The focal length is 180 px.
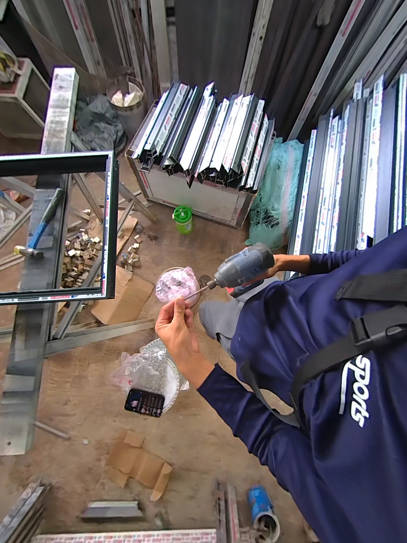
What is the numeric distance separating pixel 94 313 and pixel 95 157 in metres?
1.07

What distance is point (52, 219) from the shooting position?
709 mm

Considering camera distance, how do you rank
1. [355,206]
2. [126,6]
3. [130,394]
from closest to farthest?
[130,394] → [355,206] → [126,6]

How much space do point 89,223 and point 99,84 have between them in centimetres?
122.6

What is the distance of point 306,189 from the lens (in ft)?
3.91

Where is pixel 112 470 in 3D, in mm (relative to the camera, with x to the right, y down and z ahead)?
(-635, 1379, 1242)

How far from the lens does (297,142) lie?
1332 millimetres

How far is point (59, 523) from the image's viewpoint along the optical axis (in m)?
1.18

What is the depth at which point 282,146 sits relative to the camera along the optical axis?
4.461 ft

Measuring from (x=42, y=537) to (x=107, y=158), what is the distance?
221.4cm

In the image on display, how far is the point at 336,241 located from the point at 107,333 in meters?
1.33

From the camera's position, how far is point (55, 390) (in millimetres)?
1303

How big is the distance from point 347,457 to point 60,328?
3.078ft

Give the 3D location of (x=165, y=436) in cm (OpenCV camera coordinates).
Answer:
(-26.9, 117.3, 126.9)

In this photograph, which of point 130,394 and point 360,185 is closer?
point 130,394

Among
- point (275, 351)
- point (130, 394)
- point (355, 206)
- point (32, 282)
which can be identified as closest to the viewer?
point (275, 351)

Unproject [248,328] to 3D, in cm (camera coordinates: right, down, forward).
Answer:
(12.3, 15.8, 49.1)

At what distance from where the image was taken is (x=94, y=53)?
4.465 feet

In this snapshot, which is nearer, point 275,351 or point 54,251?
point 275,351

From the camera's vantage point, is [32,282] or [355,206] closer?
[32,282]

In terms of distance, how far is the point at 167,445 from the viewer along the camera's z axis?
4.123ft

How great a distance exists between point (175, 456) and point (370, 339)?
166.9 cm

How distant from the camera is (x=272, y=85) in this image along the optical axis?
1284 millimetres
